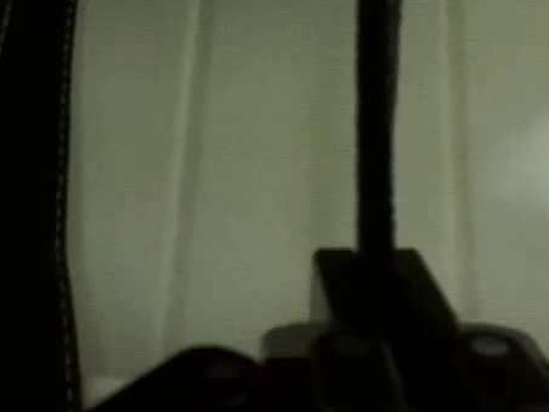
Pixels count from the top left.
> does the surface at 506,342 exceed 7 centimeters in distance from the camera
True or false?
true
